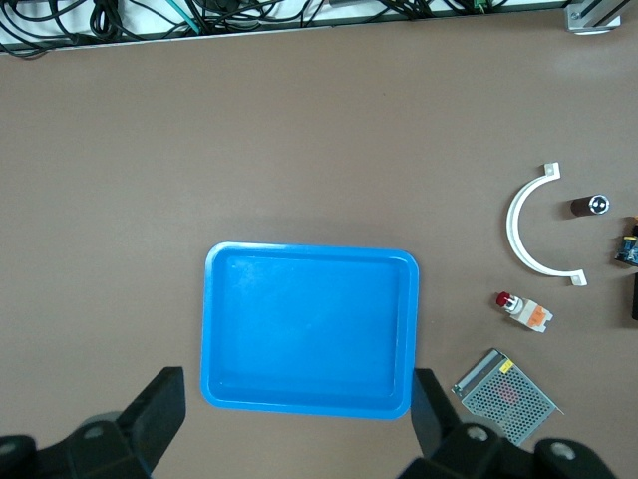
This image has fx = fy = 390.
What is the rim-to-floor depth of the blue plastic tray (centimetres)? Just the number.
2.7
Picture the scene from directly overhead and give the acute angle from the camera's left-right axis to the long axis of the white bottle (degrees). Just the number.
27
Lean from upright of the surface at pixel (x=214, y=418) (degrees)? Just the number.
90
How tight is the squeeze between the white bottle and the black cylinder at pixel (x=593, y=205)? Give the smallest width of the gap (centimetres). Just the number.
15.2
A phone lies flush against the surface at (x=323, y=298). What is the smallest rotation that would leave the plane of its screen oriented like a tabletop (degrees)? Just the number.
0
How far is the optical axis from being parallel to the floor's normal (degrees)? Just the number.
2
